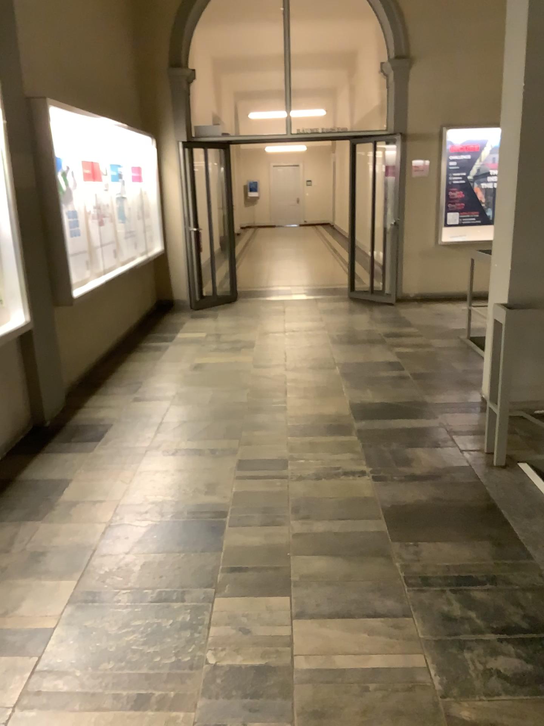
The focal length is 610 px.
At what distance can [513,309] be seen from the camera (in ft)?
11.8

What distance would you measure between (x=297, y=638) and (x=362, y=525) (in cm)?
82

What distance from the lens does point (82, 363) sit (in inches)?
196

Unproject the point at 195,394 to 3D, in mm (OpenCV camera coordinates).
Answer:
(-591, 307, 4777)

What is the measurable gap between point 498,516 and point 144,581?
5.51ft

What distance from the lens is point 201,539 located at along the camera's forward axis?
2.83m

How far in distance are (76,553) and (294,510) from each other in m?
1.05

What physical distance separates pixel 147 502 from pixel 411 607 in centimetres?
146

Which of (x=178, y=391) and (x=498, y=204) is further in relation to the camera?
(x=178, y=391)

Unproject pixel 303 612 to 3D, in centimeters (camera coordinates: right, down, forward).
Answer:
(12, 98, 232)

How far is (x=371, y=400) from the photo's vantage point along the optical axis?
4.55 metres

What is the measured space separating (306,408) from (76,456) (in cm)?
161

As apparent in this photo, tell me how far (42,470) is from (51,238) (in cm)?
166

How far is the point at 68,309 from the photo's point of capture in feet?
15.2

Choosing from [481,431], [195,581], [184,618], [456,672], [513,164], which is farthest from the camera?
[513,164]

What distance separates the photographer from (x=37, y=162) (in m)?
4.05

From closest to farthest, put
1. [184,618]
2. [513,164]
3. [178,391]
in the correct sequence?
[184,618] → [513,164] → [178,391]

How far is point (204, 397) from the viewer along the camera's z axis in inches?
185

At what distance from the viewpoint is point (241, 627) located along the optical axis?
2.25 meters

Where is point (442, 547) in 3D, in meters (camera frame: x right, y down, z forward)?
(0.76, 0.85, 2.70)

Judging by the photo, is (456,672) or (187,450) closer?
(456,672)

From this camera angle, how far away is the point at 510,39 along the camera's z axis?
3715 mm

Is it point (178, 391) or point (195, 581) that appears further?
point (178, 391)
